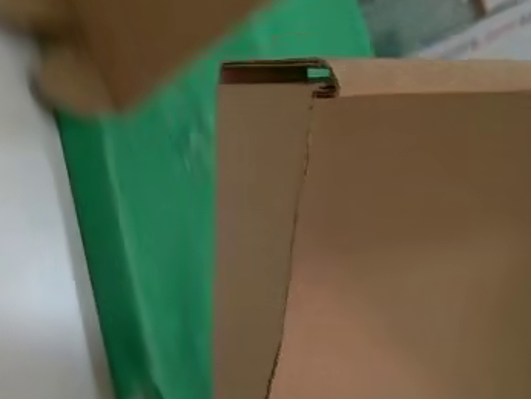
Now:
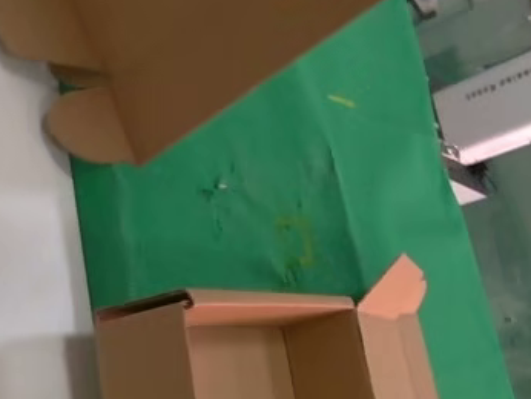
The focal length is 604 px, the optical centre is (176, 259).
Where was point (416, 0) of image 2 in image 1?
out of view
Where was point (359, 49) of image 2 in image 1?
[308, 21]
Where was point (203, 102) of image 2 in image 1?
[179, 55]
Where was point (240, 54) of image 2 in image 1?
[210, 9]
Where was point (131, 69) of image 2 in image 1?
[110, 30]
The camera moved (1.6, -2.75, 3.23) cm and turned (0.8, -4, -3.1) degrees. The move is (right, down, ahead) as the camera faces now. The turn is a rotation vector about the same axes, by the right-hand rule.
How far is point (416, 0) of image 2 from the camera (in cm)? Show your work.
In image 1: out of view, so can't triangulate
Depth by eye ~ 329.4 cm
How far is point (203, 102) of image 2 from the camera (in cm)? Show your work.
In image 1: (179, 55)
Lens distortion: small
Corrected for the turn = (179, 55) rotated by (-0.8, 4, 3.1) degrees = (232, 65)
Shift in y = 65 - 102 = -37 px
Pixels from centre = 65 - 259 = -194 px
Depth = (focal length * move down - pixels from centre * move ahead) / shift = (604 * (-2.75) - (-194) * 3.23) / (-37) = (-1661 - (-626.62)) / (-37) = -1034.38 / (-37) = 28.0 cm
